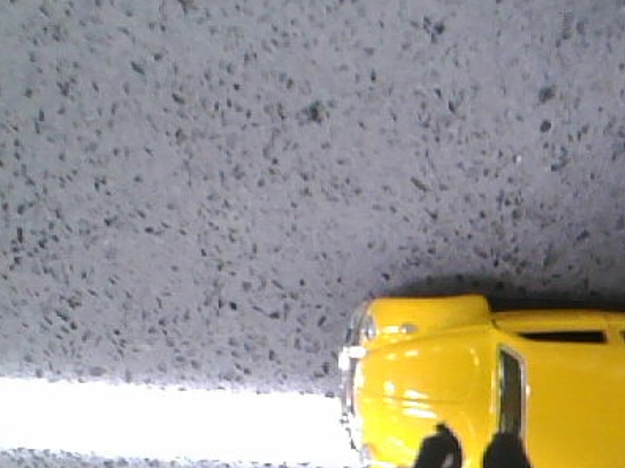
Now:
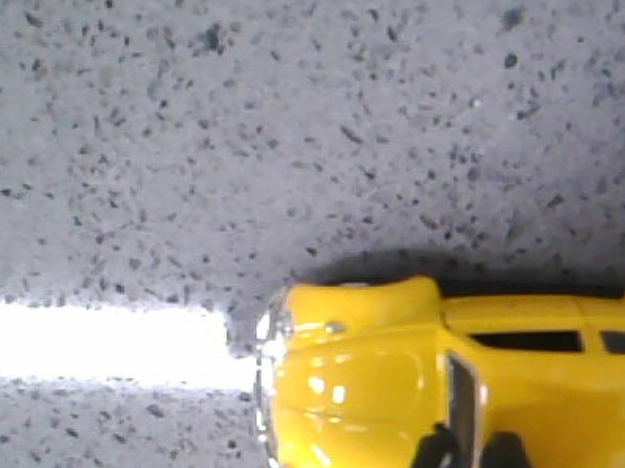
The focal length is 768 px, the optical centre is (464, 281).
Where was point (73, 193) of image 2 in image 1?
[201, 230]
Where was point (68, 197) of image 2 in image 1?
[197, 233]
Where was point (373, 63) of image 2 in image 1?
[437, 129]
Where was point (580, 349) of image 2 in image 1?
[605, 342]
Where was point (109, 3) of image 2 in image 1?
[236, 86]
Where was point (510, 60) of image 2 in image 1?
[545, 126]
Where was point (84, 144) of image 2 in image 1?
[211, 192]
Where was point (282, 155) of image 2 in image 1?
[365, 200]
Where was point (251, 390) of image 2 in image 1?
[336, 386]
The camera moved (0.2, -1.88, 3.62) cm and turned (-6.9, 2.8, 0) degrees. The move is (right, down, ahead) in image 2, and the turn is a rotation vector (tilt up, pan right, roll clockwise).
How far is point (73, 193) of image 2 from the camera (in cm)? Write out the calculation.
In image 1: (201, 230)
Lens distortion: small
With the camera's turn undone = (201, 230) rotated by (6.9, -2.8, 0) degrees = (154, 134)
Shift in x = 154 - 73 = 81 px
Pixels from centre = 154 - 464 = -310 px
Depth = (focal length · move right - pixels from centre · move ahead) / shift = (768 · 0.2 - (-310) · 3.62) / 81 = (153.6 - (-1122.2)) / 81 = 1275.8 / 81 = 15.8 cm
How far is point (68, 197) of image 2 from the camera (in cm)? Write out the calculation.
In image 1: (197, 233)
Lens distortion: small
With the camera's turn undone = (197, 233) rotated by (6.9, -2.8, 0) degrees = (150, 137)
Shift in x = 150 - 68 = 82 px
Pixels from centre = 150 - 464 = -314 px
Depth = (focal length · move right - pixels from centre · move ahead) / shift = (768 · 0.2 - (-314) · 3.62) / 82 = (153.6 - (-1136.68)) / 82 = 1290.28 / 82 = 15.7 cm
